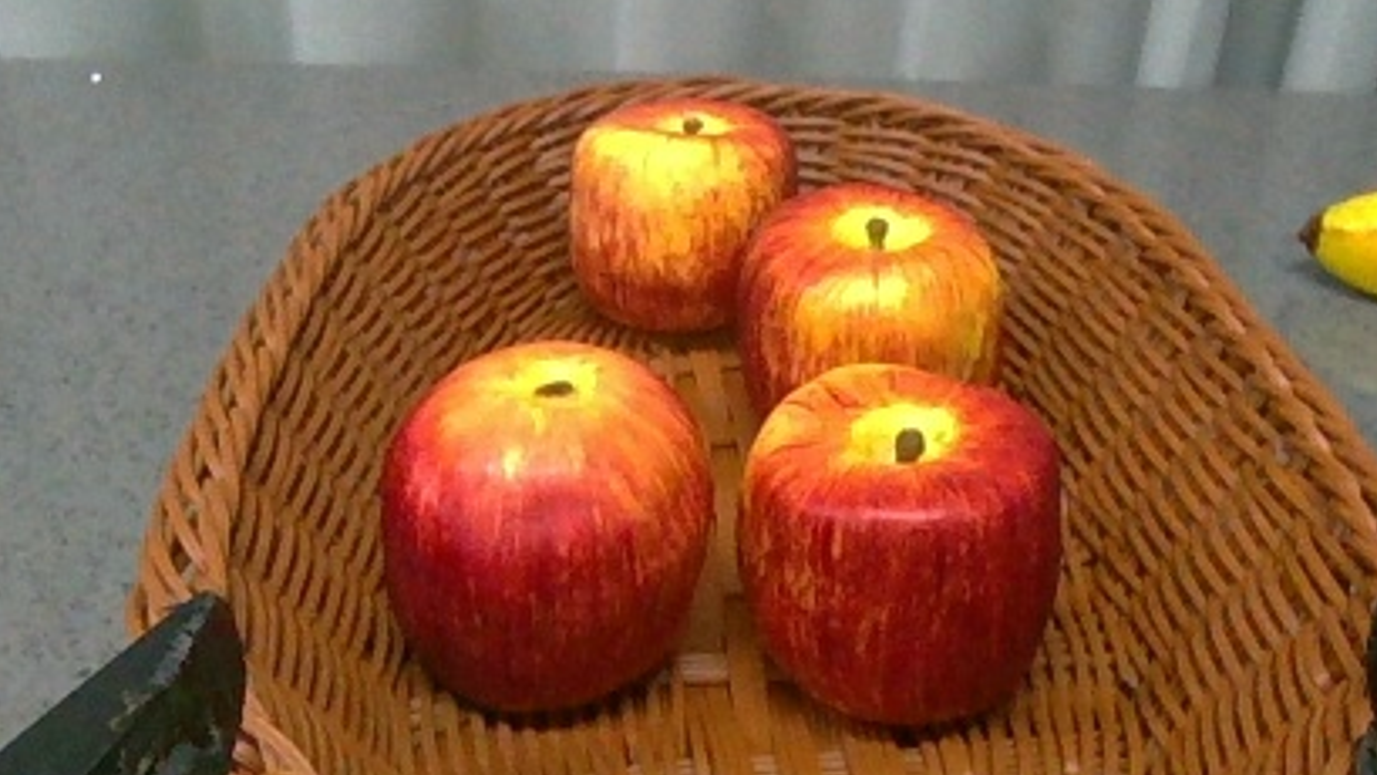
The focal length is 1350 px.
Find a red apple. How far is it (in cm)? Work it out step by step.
Location: (675, 176)
Edges: (681, 99), (681, 331)
Size in pixels = 331 - 99 = 232 px
Physical size ~ 7.1 cm
Depth = focal length * physical size / size in pixels = 1350 * 7.1 / 232 = 41.3 cm
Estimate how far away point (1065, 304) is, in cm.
37.9
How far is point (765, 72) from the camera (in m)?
0.71
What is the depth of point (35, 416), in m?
0.40
